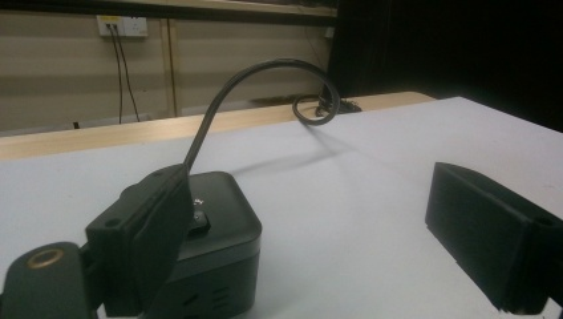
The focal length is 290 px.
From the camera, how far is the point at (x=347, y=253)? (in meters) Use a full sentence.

In camera coordinates, the point at (x=347, y=253) has a depth of 0.205 m.

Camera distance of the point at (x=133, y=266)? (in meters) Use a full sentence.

Looking through the camera, the point at (x=133, y=266) is about 0.061 m away.

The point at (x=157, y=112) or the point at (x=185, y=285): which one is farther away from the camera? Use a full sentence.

Of the point at (x=157, y=112) and the point at (x=185, y=285), the one with the larger depth is the point at (x=157, y=112).

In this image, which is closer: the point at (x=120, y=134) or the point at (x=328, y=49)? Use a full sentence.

Of the point at (x=328, y=49) and the point at (x=120, y=134), the one nearer the lens is the point at (x=120, y=134).

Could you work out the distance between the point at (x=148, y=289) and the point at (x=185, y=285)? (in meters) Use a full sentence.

The direct distance between the point at (x=148, y=289) and the point at (x=185, y=285) works out to 0.066 m.

